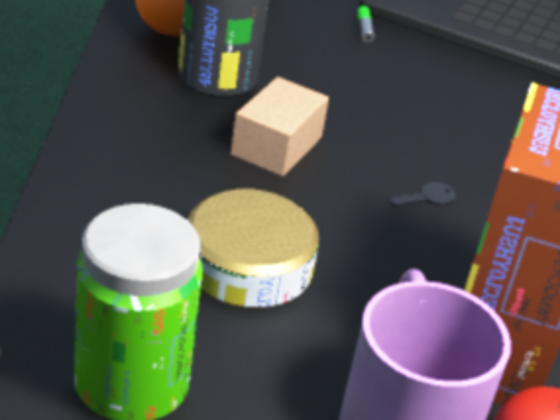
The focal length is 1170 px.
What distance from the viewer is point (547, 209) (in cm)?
61.5

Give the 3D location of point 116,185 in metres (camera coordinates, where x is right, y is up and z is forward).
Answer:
(-0.114, 0.017, 0.821)

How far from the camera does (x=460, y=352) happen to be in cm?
67.2

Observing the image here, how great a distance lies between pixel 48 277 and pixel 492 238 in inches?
11.07

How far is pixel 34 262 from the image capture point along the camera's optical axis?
29.42 inches

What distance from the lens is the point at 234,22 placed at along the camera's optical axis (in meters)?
0.878

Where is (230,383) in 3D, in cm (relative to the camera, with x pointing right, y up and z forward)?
(-2.9, -10.2, 68.7)

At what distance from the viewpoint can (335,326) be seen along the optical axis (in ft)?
2.417

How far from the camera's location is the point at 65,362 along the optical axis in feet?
2.241

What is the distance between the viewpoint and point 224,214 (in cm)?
75.4

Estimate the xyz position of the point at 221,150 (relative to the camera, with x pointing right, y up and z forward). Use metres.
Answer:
(-0.044, 0.044, 0.870)

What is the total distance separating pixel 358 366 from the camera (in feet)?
2.068

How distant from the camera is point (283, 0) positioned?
1.062 m
